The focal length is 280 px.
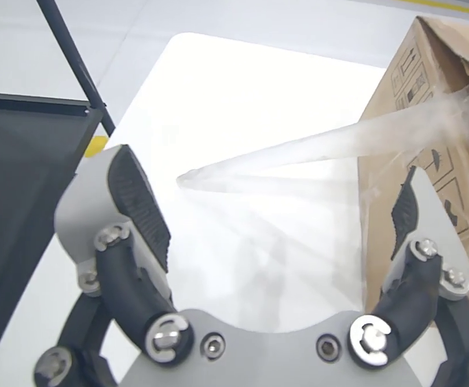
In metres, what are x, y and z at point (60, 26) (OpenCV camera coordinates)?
(-0.295, -0.277, 0.447)

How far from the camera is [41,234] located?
50.7 centimetres

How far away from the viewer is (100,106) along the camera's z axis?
1.982 feet

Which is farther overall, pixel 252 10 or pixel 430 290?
pixel 252 10

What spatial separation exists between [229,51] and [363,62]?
1228 mm

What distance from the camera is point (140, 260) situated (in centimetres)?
8.6

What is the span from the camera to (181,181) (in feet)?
1.049

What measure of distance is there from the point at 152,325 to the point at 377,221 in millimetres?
241

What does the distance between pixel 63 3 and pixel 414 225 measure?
2062 mm

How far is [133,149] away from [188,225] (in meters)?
0.118

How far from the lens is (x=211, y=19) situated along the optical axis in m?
1.482

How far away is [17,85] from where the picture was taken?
1.185 metres

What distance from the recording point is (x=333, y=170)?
328mm

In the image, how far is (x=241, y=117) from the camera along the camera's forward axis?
364mm

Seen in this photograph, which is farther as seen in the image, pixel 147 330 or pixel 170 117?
pixel 170 117

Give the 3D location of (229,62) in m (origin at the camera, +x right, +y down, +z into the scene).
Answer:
(-0.009, -0.205, 0.414)

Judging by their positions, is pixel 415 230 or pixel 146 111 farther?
pixel 146 111
